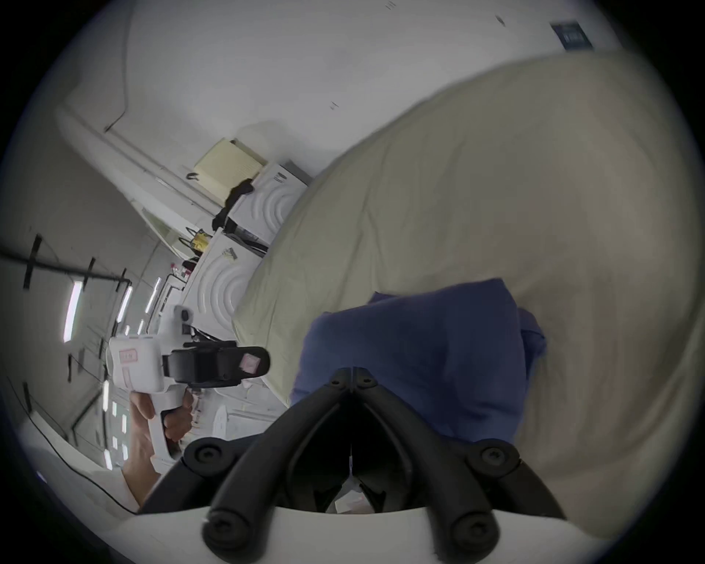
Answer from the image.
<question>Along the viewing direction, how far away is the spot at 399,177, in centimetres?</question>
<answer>I'd say 36.6 cm.</answer>
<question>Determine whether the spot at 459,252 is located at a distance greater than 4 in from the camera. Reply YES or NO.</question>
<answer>YES</answer>
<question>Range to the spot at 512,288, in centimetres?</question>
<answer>Somewhere near 13.6 cm.</answer>
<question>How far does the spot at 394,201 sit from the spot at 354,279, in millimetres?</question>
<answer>That's roughly 153 mm.</answer>
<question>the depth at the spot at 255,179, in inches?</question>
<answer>Close to 46.9 in.</answer>
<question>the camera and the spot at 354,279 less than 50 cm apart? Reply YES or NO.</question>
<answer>YES</answer>
